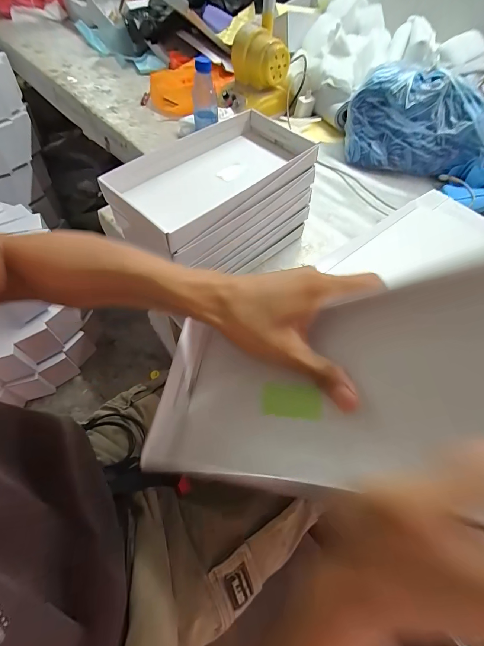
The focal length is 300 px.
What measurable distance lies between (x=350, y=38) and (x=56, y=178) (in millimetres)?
1483

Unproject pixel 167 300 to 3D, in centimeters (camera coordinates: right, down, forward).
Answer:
(-5.9, -1.8, 23.6)

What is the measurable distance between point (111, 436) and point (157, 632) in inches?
9.99

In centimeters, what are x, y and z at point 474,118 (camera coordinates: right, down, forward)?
(50.5, -44.3, 62.5)

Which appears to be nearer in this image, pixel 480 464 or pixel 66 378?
pixel 480 464

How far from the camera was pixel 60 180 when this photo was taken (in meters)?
1.569

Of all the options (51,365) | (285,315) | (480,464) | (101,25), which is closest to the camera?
(480,464)

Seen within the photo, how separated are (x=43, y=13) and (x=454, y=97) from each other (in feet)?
6.327

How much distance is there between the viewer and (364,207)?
68.0 centimetres

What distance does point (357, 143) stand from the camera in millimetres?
723

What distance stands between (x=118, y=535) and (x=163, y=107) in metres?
1.197

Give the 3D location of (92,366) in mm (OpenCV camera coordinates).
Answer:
(-587, 169, 1190)

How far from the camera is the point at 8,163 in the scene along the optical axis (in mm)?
1124

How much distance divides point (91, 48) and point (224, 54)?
0.626 metres

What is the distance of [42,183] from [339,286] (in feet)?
4.971

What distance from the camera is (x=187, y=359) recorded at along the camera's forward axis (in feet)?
0.987

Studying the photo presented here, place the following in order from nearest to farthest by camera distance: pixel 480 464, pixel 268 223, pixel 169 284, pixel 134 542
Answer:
1. pixel 480 464
2. pixel 169 284
3. pixel 134 542
4. pixel 268 223

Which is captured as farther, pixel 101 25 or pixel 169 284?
pixel 101 25

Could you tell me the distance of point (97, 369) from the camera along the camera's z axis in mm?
1185

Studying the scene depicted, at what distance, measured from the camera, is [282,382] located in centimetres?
23.0

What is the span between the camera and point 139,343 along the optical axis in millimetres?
1247

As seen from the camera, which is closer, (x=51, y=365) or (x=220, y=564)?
(x=220, y=564)

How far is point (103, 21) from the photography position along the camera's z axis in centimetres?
118.9
